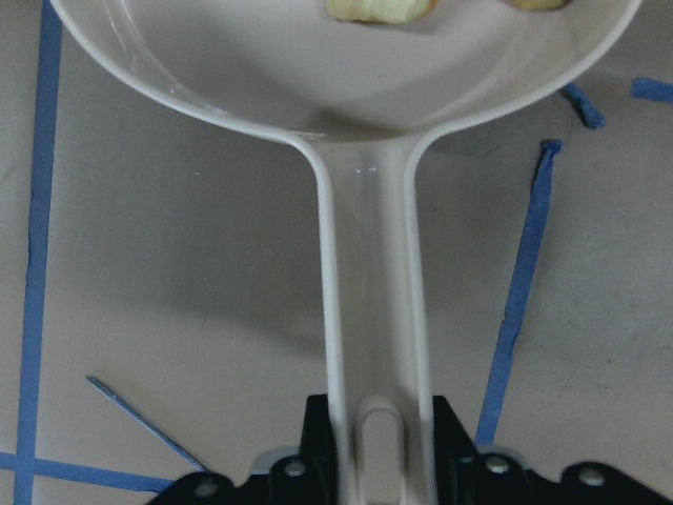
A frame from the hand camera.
Input: Please tell me the depth of the spot at (x=242, y=103) as seen from the camera.
Output: 206 mm
Input: the spot at (x=466, y=470) or the spot at (x=441, y=280) nearer to camera
Output: The spot at (x=466, y=470)
Input: Estimate the distance between the camera and the spot at (x=166, y=182).
Output: 233 mm
Input: Looking at this photo, what's the depth of the spot at (x=34, y=390)?
Output: 249 mm
Input: Using depth, how far is the spot at (x=606, y=36) from the spot at (x=166, y=182)?
Output: 192 mm
Input: Estimate the distance between the camera and the spot at (x=453, y=329).
Output: 243 mm
